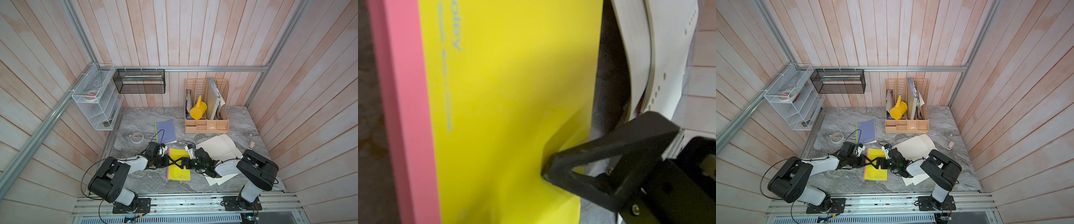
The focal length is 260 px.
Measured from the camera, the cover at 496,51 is 9.6 centimetres away.
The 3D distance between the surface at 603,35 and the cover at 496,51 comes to 11.6 centimetres.
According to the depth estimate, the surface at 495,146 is 10.3 centimetres from the camera.
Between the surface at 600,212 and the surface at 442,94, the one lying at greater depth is the surface at 600,212.
